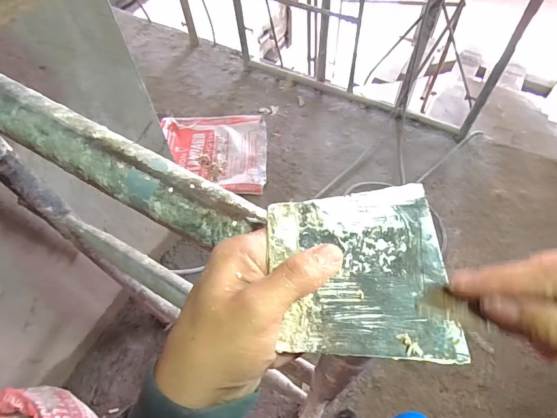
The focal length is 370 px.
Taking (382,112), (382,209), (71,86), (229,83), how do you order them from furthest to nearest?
1. (229,83)
2. (382,112)
3. (71,86)
4. (382,209)

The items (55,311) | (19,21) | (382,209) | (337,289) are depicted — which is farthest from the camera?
(55,311)

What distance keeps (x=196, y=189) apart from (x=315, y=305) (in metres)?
0.123

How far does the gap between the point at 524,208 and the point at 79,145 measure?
1785 millimetres

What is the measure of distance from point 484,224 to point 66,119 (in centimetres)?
164.8

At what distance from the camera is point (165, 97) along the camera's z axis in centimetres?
191.8

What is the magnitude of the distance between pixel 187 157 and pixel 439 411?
1423 millimetres

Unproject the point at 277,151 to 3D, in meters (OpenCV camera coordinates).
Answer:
(0.001, -0.274, 1.792)

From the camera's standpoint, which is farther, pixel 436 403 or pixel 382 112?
pixel 382 112

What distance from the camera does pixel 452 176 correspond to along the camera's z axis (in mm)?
1695

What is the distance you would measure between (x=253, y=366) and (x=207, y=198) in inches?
4.88

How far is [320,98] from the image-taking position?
1.966 meters

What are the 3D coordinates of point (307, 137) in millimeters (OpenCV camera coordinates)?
(143, -346, 1805)

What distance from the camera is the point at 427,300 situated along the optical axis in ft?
0.641

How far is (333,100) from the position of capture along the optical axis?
6.379 feet

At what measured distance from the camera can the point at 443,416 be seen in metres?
1.185

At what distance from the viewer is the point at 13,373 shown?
41.31 inches

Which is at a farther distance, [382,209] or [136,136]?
[136,136]

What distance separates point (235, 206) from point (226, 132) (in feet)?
5.391

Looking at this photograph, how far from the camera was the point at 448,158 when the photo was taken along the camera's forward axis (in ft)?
5.582

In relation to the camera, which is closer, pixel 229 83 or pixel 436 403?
pixel 436 403

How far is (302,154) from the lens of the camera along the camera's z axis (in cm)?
174.8

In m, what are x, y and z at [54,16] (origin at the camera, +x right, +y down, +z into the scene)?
(-0.432, -0.374, 0.749)
